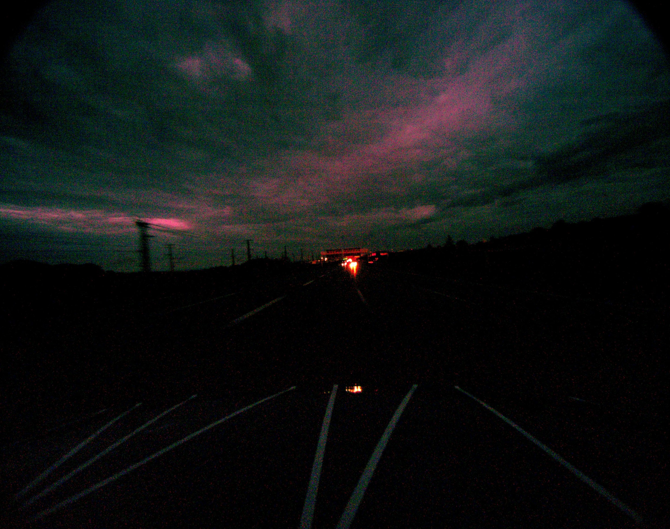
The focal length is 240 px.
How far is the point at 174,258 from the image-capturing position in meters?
77.6

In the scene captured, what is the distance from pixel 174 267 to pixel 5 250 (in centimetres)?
5244

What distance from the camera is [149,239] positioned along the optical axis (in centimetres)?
4064

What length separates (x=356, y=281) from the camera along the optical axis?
2179 cm

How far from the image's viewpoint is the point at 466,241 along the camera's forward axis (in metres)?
72.4

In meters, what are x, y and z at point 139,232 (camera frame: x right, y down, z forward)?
(-33.44, -5.93, 39.92)

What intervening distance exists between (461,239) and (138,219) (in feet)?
262

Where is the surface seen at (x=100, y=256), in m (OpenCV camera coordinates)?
(-38.20, -1.74, 38.10)

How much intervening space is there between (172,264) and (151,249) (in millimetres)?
41875

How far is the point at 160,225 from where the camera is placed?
41988mm

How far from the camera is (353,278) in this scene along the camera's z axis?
1000 inches

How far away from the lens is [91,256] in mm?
37130

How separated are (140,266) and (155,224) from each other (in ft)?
25.2

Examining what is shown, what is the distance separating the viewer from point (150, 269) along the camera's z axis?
40.7 m

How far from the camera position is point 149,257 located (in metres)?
40.9

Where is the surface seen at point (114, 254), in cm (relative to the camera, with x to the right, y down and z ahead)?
(-3802, -217, 4034)
